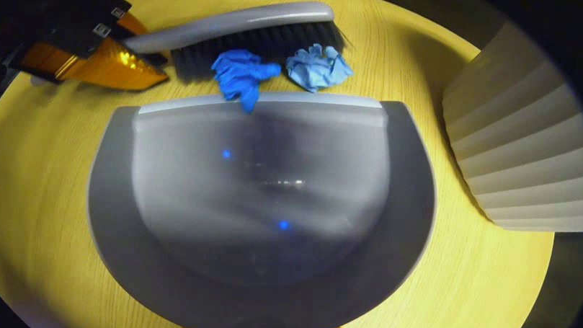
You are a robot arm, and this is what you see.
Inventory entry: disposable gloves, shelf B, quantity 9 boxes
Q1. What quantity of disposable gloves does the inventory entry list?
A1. 9 boxes

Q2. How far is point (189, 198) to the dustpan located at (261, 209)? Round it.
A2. 5 centimeters.

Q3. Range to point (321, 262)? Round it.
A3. 13 centimeters.

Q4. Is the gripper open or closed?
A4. Can't tell for sure from this view

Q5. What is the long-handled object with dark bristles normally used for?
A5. Sweeping up dirt

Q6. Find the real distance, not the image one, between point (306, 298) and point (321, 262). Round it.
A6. 3 centimeters.

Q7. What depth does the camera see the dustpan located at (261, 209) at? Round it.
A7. 14 centimeters.

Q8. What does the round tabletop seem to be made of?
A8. It seems to be made of wood or a wood-look material.

